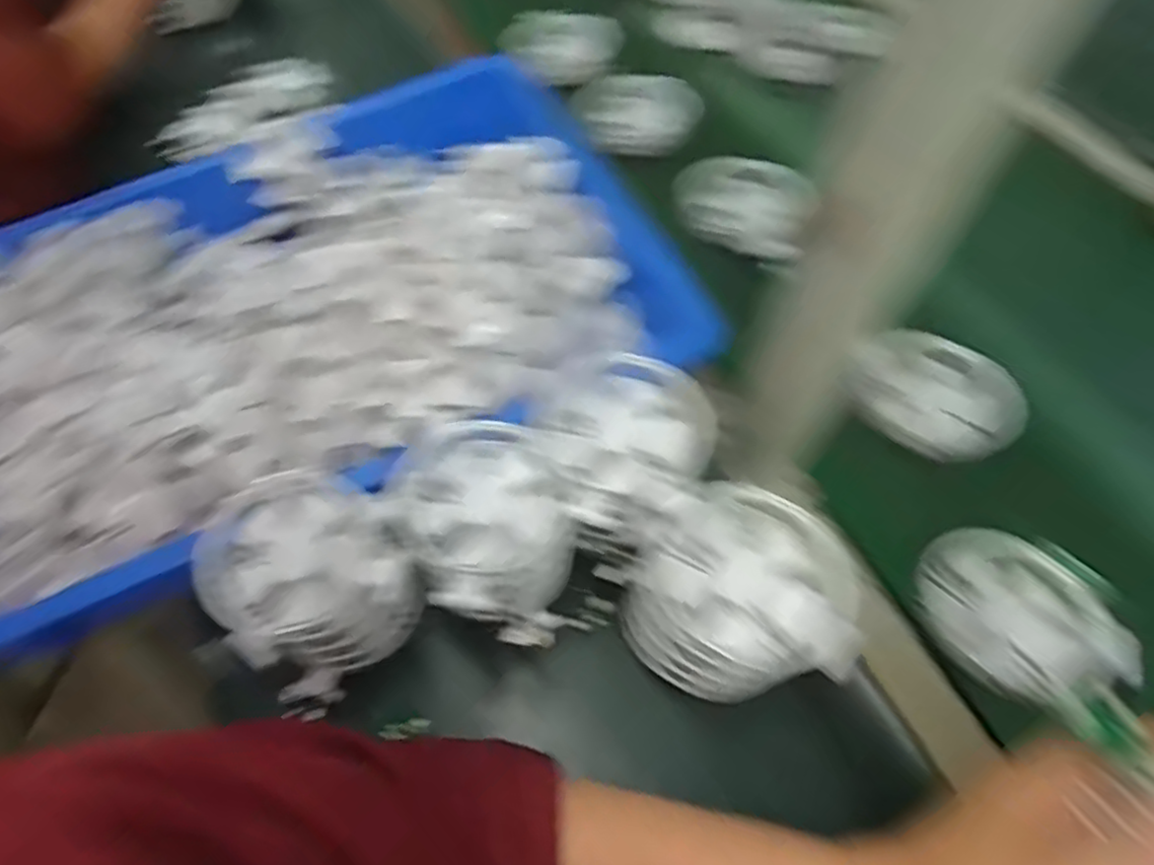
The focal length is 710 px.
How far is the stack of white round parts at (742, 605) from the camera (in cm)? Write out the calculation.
Edge pixels: (625, 594), (866, 594)
Actual size ≈ 13.5 cm
Apparent size = 866 - 625 = 241 px
Depth = focal length × actual size / apparent size = 710 × 13.5 / 241 = 39.8 cm
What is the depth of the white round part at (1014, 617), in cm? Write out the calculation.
Edge pixels: (913, 575), (1142, 670)
Actual size ≈ 14.9 cm
Apparent size = √((1142 - 913)² + (670 - 575)²) = 248 px
Depth = focal length × actual size / apparent size = 710 × 14.9 / 248 = 42.7 cm
